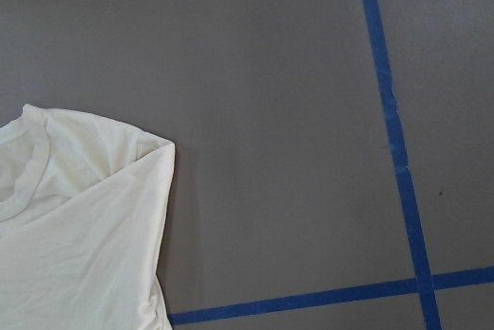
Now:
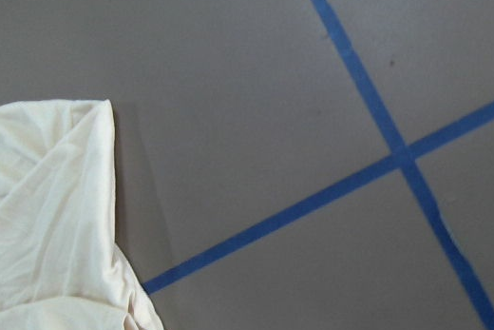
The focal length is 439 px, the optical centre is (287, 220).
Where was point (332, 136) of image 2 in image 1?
[366, 243]
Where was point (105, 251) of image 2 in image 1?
[145, 287]
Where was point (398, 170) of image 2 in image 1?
[417, 294]
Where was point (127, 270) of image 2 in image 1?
[160, 303]
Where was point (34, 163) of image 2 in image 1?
[97, 178]
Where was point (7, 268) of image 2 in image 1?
[58, 262]
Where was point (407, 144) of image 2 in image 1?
[431, 273]
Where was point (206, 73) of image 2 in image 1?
[267, 144]
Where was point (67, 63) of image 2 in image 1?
[142, 89]
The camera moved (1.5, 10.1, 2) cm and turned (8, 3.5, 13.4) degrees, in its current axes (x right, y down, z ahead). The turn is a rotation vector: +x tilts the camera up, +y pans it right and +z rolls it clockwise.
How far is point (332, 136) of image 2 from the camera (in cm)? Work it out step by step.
Match in image 1: (366, 243)
Lens distortion: small
With the camera's turn undone = (366, 243) rotated by (-8, -3.5, -13.4) degrees = (350, 288)
Shift in y = 288 - 136 = 152 px
Pixels from centre = 288 - 220 = 68 px
Depth = (focal length × move down - pixels from centre × move ahead) / shift = (439 × 10.1 - 68 × 2) / 152 = (4433.9 - 136) / 152 = 4297.9 / 152 = 28.3 cm
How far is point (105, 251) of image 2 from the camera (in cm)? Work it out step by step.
Match in image 1: (145, 287)
Lens distortion: small
With the camera's turn undone = (145, 287) rotated by (-8, -3.5, -13.4) degrees = (137, 390)
Shift in y = 390 - 251 = 139 px
Pixels from centre = 390 - 220 = 170 px
Depth = (focal length × move down - pixels from centre × move ahead) / shift = (439 × 10.1 - 170 × 2) / 139 = (4433.9 - 340) / 139 = 4093.9 / 139 = 29.5 cm
